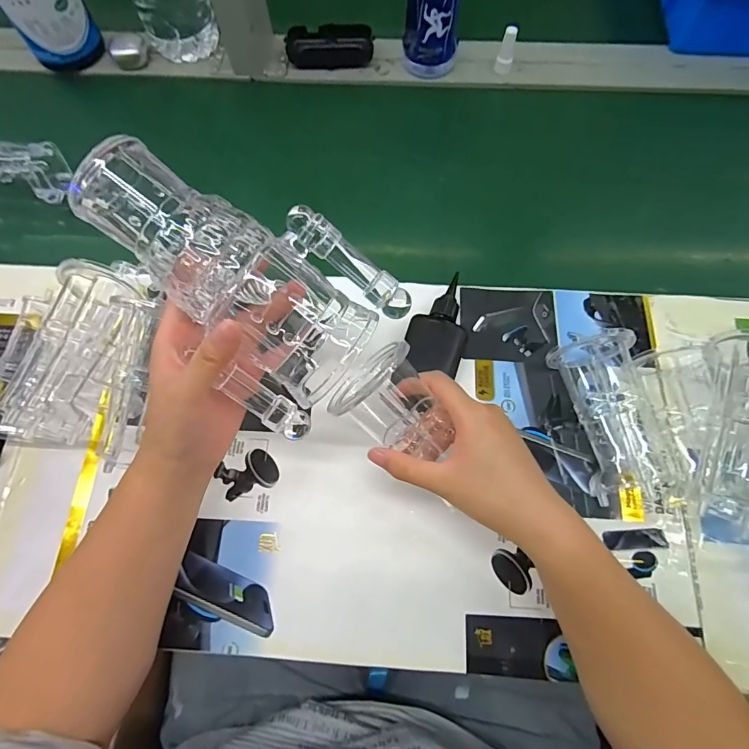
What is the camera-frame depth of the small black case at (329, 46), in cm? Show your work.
Opposite edges: (285, 49), (373, 44)
Physical size parallel to the image plane ≈ 11.5 cm
Size in pixels = sqrt((373 - 285)^2 + (49 - 44)^2) = 88 px
Focal length ≈ 440 px
Distance = focal length * physical size / size in pixels = 440 * 11.5 / 88 = 57.5 cm
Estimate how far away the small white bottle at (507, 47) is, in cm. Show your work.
Opposite edges: (513, 25), (500, 74)
Physical size parallel to the image plane ≈ 6.4 cm
Size in pixels = sqrt((513 - 500)^2 + (74 - 25)^2) = 51 px
Distance = focal length * physical size / size in pixels = 440 * 6.4 / 51 = 55.2 cm
